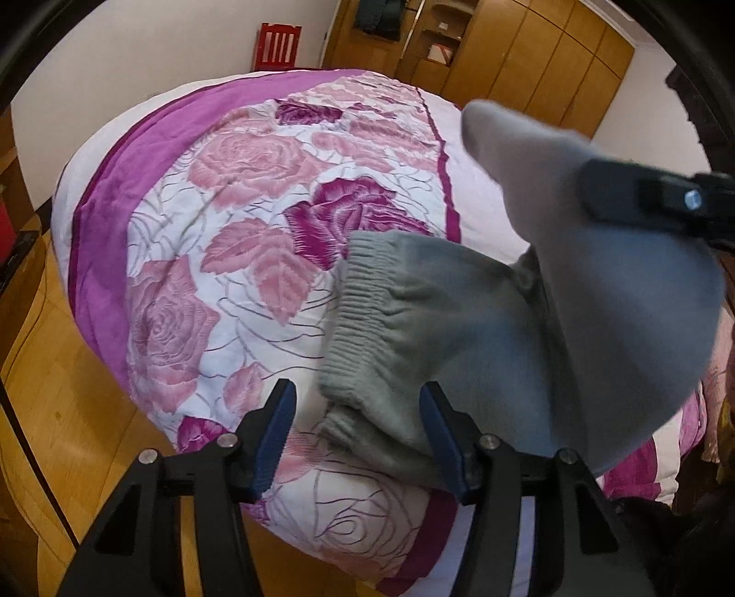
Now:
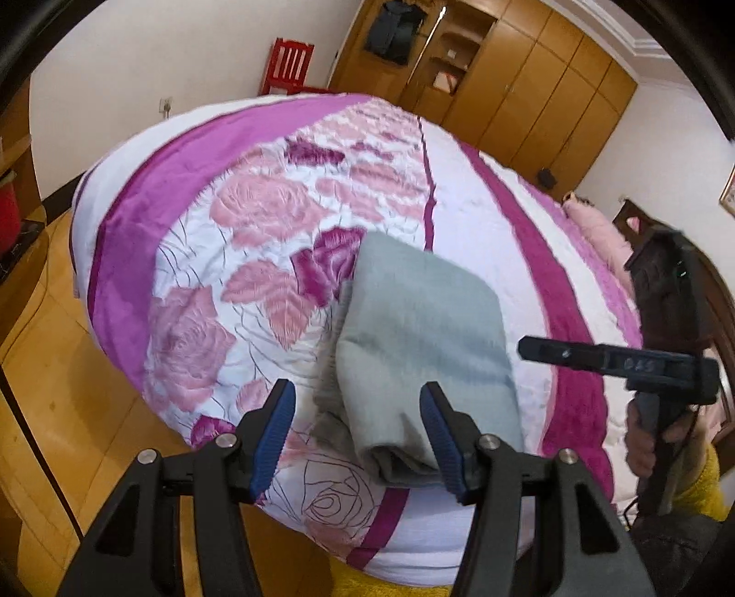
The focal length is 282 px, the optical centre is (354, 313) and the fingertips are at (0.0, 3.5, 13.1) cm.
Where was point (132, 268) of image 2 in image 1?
[109, 252]
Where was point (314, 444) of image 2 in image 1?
[326, 448]
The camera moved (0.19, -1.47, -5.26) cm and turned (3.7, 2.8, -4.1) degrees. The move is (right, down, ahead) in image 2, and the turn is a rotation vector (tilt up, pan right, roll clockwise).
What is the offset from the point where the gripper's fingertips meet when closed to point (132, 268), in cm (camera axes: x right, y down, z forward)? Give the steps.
Match in image 1: (109, 252)
Lens distortion: too large to triangulate
Depth by eye ≈ 22.3 cm
Right of the camera ≈ -23.2 cm
Down from the camera ≈ -4.7 cm
Offset = (right, down, depth) - fingertips = (-23.2, -4.7, 22.3) - (0.0, 3.5, 13.1) = (-23.2, -8.2, 9.2) cm
Between the fingers? no
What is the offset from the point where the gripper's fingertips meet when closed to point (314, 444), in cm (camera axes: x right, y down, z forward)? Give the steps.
Match in image 1: (326, 448)
Lens distortion: too large to triangulate
Depth by eye ≈ 18.1 cm
Right of the camera ≈ -2.8 cm
Down from the camera ≈ 9.2 cm
Offset = (right, down, depth) - fingertips = (-2.8, 9.2, 18.1) - (0.0, 3.5, 13.1) = (-2.8, 5.7, 5.0) cm
Between the fingers? no
